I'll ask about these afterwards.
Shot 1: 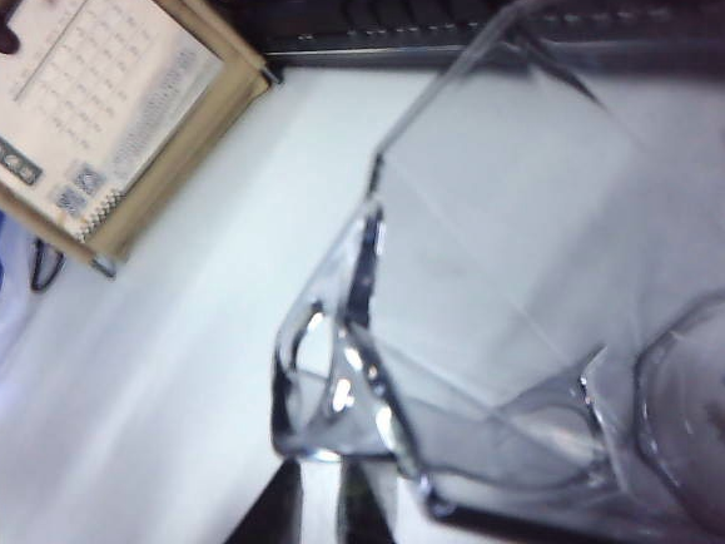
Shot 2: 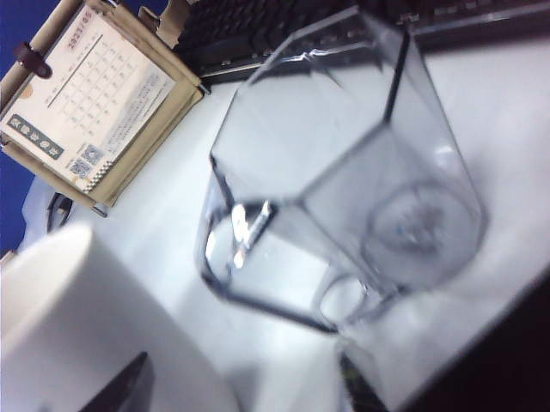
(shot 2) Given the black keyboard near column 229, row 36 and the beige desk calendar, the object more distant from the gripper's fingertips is the beige desk calendar.
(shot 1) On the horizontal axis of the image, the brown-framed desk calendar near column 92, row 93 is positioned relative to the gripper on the left.
